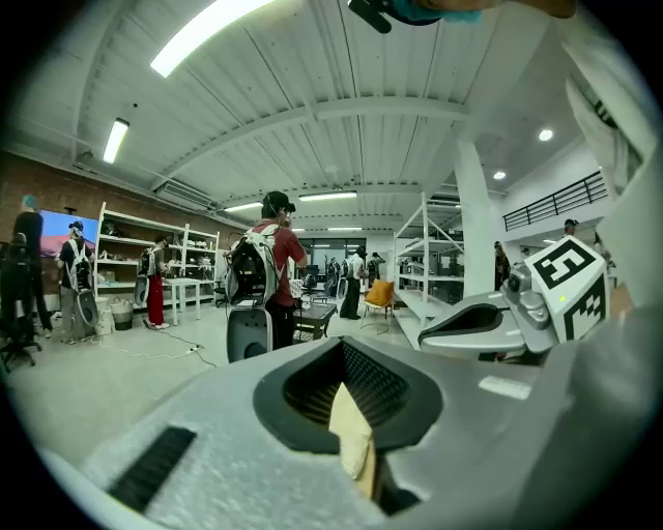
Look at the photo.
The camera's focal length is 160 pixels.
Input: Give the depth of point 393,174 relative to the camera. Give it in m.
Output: 2.7 metres
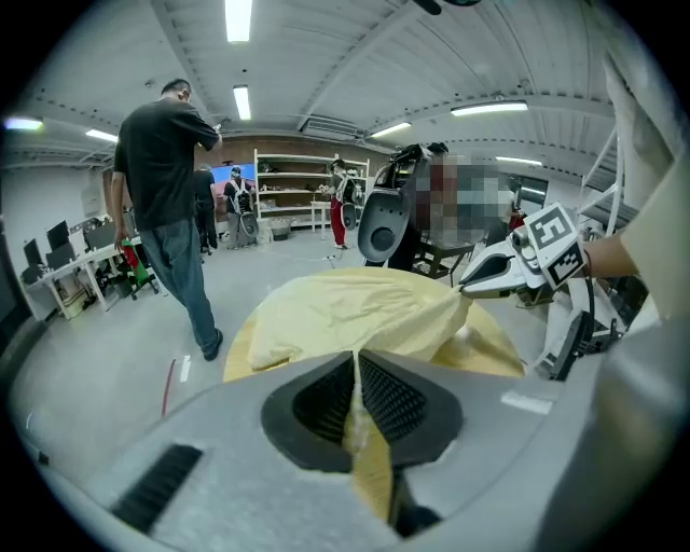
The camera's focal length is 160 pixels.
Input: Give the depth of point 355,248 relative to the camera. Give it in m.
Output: 3.1 metres
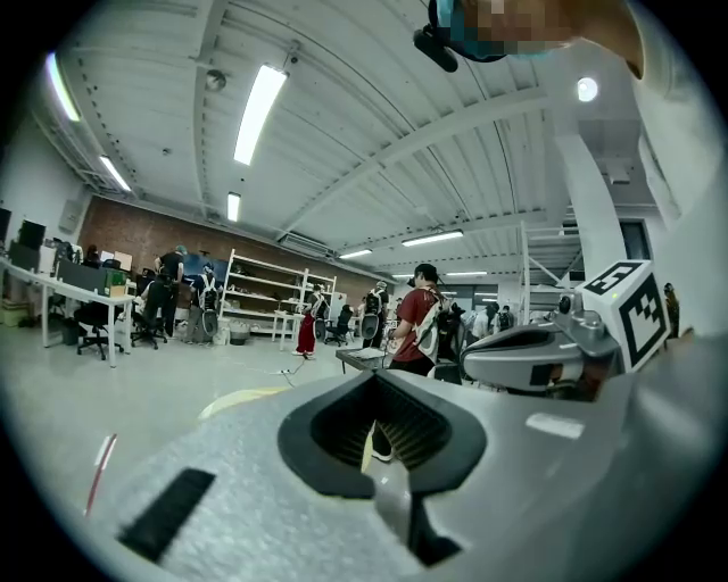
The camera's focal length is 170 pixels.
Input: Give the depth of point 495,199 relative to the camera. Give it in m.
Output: 2.0 metres
